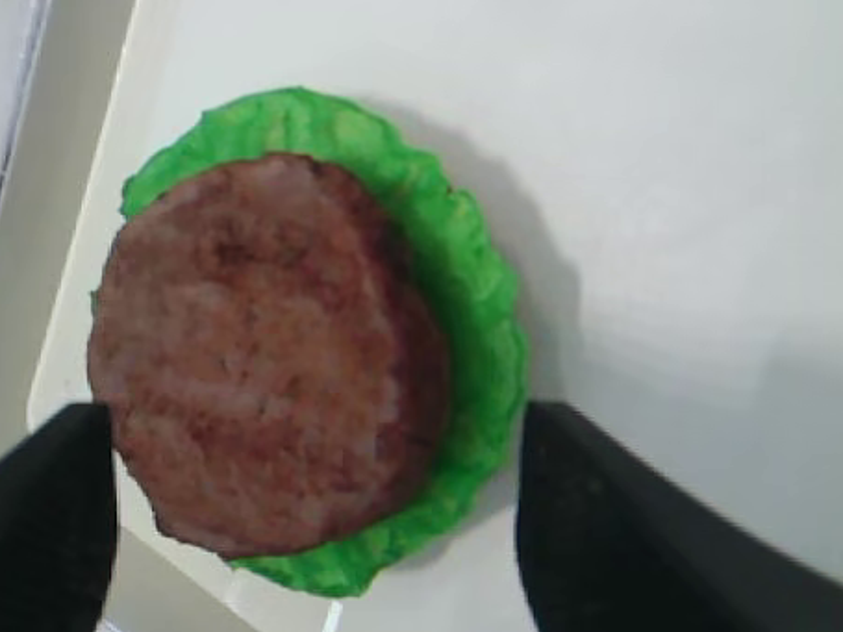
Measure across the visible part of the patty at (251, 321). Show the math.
Physical span ≈ 8.1 cm
Edges: (194, 178), (338, 538)
Apparent span = √((338 − 194)² + (538 − 178)²) = 388 px
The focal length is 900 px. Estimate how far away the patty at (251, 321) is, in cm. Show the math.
Distance from the camera = focal length × physical span ÷ apparent span = 900 × 8.1 ÷ 388 = 18.8 cm
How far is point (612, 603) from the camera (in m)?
0.090
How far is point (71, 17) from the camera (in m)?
0.257
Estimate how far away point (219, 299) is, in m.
0.190
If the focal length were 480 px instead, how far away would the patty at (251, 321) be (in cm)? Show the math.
Distance from the camera = focal length × physical span ÷ apparent span = 480 × 8.1 ÷ 388 = 10.0 cm
